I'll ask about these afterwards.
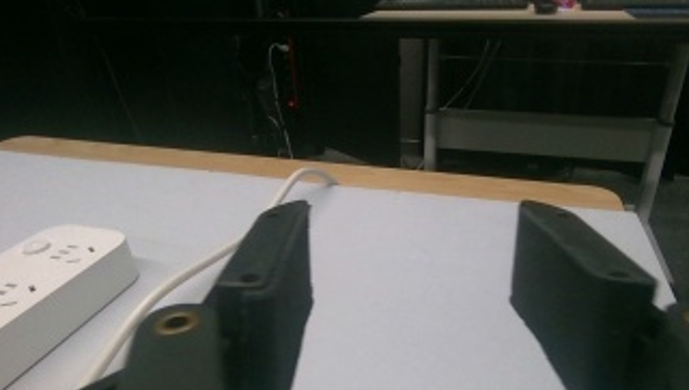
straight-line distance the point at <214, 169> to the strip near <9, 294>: 31.2 centimeters
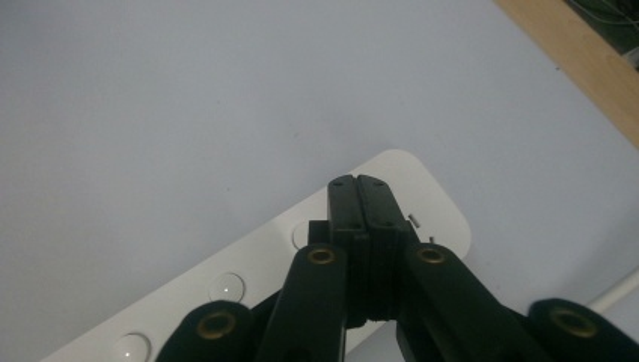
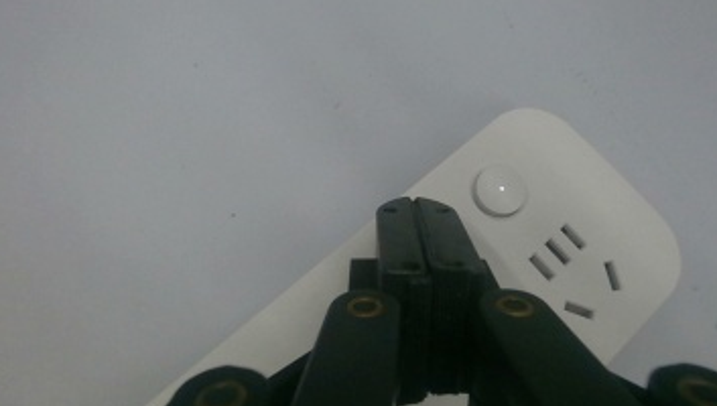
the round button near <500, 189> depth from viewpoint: 12.6 centimeters
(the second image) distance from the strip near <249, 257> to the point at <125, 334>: 5.7 centimeters
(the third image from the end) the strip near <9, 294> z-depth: 26.3 centimeters
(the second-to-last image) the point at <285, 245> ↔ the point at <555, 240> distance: 17.9 centimeters
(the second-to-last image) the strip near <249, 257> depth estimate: 15.1 centimeters
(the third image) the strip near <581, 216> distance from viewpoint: 12.6 centimeters
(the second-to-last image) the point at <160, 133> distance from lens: 19.8 centimeters
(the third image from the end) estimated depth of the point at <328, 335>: 26.7 centimeters
